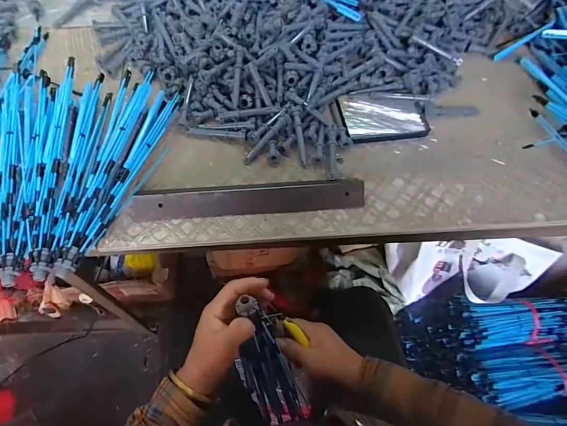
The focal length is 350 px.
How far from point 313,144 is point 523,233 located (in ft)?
1.014

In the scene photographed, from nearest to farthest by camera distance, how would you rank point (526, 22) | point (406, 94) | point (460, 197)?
point (460, 197) → point (406, 94) → point (526, 22)

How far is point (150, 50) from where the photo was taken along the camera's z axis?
59.5 centimetres

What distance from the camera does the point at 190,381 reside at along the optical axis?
1.215ft

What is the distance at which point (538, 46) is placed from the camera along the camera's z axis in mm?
693

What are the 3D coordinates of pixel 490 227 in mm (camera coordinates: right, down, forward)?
(269, 19, 500)

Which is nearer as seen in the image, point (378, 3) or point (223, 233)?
point (223, 233)

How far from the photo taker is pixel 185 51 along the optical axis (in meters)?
0.580

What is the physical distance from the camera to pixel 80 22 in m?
0.648

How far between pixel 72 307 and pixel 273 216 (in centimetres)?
92.2

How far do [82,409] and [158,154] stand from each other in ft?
2.875

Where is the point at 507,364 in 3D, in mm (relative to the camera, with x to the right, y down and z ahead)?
(445, 306, 767)

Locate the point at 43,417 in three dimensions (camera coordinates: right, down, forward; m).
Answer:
(-0.694, 0.590, 0.922)

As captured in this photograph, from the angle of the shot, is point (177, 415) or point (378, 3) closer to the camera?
point (177, 415)

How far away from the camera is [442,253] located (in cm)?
88.6

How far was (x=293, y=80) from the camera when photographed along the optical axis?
1.877 feet

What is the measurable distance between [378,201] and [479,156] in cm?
18.0

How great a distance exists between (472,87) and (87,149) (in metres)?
0.624

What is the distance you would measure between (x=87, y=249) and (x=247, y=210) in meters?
0.212

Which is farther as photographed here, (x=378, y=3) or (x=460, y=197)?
(x=378, y=3)

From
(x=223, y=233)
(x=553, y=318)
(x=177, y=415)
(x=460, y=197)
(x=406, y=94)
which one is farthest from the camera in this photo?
(x=553, y=318)

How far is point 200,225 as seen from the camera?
46.9cm

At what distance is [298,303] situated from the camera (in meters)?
1.050
